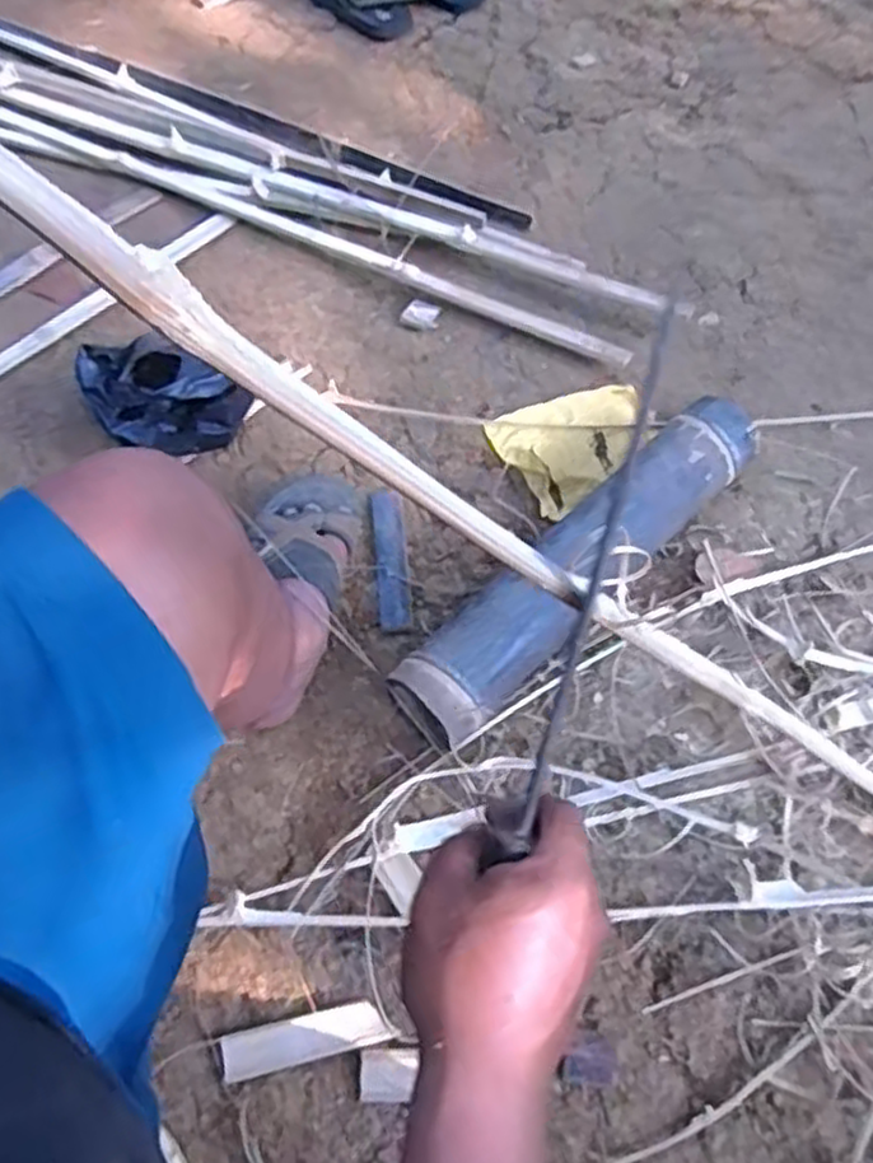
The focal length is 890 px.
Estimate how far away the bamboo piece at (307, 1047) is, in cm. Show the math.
Opposite edges: (221, 1063), (383, 1019)
Actual size ~ 13.6 cm
Size in pixels = sqrt((383 - 221)**2 + (1063 - 1019)**2) = 168 px
Depth = focal length * actual size / size in pixels = 890 * 13.6 / 168 = 72.0 cm
